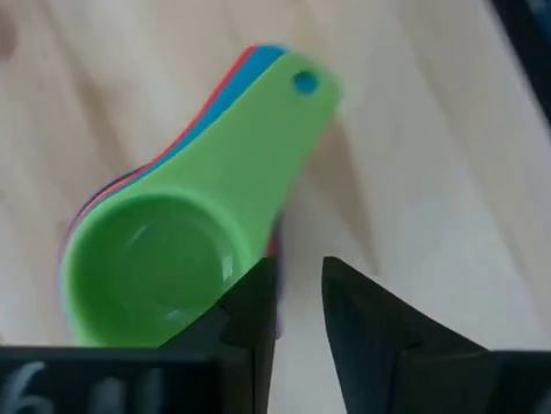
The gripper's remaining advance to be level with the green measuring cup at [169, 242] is 32 millimetres.
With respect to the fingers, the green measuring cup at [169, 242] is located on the left.
